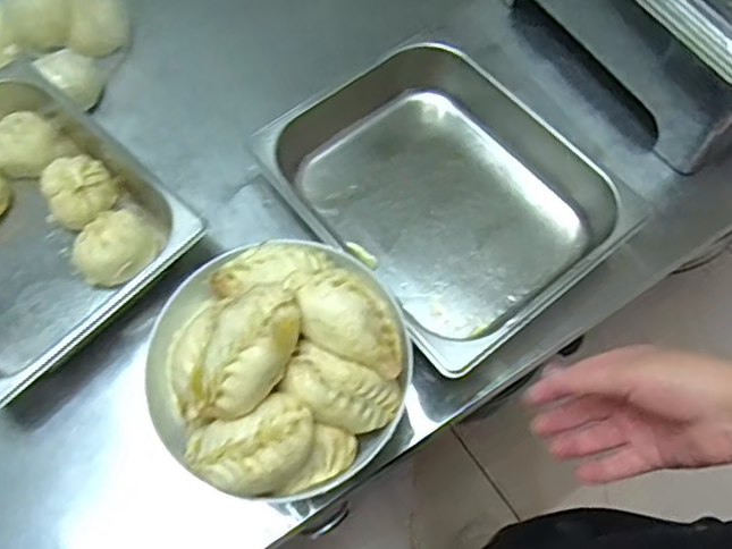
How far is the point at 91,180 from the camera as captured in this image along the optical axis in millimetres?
671

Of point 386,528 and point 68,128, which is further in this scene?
point 386,528

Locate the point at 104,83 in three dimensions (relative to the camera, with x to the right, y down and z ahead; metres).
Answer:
(-0.313, -0.230, 0.774)

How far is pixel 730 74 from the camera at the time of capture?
0.594 meters

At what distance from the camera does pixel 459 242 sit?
0.673 m

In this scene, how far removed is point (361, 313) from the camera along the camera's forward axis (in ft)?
1.588

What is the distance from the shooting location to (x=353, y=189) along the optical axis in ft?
2.308

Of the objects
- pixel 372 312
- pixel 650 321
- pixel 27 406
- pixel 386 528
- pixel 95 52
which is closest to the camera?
pixel 372 312

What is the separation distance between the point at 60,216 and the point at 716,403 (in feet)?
2.016

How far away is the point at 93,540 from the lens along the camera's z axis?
56.0 cm

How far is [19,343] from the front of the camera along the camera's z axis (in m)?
0.633

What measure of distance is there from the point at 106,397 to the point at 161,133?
1.012 ft

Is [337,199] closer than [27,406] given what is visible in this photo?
No

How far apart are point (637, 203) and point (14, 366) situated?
24.46 inches

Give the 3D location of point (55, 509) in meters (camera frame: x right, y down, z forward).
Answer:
(-0.275, 0.208, 0.571)

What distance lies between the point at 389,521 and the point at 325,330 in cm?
93.5

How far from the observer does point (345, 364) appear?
485mm

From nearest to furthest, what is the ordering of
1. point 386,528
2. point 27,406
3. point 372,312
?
point 372,312 < point 27,406 < point 386,528

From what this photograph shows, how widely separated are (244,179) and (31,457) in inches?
13.65

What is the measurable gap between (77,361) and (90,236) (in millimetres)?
123

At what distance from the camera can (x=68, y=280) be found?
26.30 inches

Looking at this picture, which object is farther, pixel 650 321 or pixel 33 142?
pixel 650 321

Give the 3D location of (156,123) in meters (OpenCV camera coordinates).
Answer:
(-0.245, -0.177, 0.752)
